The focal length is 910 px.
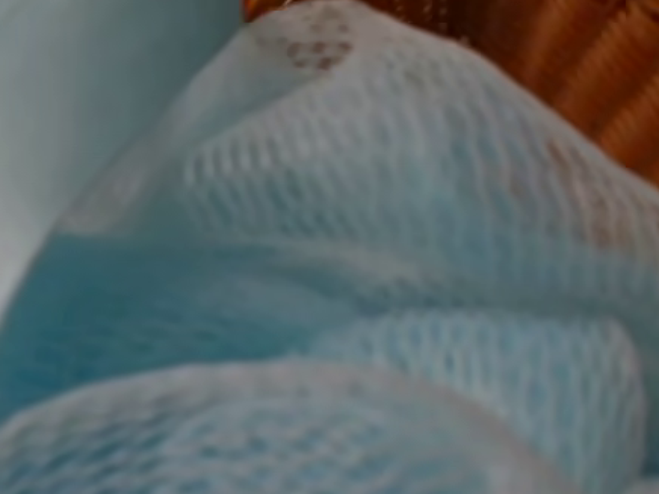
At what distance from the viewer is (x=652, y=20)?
1.150 ft

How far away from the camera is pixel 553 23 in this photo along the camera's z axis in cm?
37.0

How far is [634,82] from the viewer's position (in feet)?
1.166

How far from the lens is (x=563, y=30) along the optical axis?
1.206ft

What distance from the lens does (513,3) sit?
38.0 centimetres

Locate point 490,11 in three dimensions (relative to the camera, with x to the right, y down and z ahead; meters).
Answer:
(0.066, -0.096, 0.386)

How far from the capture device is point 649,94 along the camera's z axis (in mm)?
353

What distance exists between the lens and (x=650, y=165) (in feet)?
1.189

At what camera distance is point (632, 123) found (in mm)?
361

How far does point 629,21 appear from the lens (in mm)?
352
